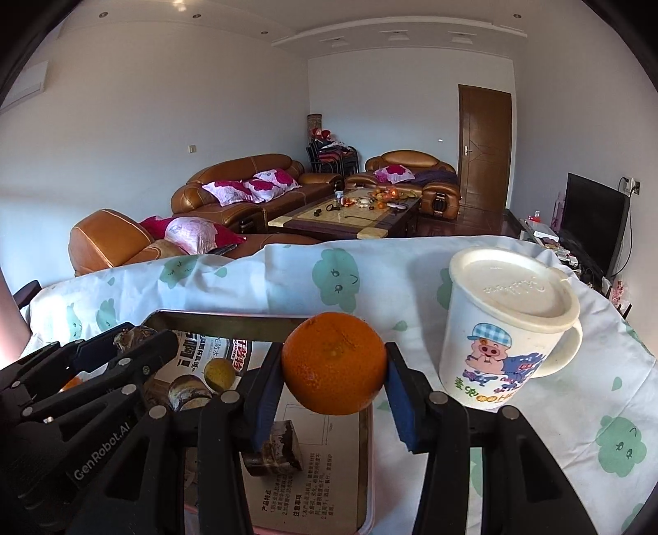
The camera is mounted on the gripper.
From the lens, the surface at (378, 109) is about 340.2 cm away.
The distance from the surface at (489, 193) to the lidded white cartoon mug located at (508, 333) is 438.1 cm.
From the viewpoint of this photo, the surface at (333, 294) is 23.1 cm away.
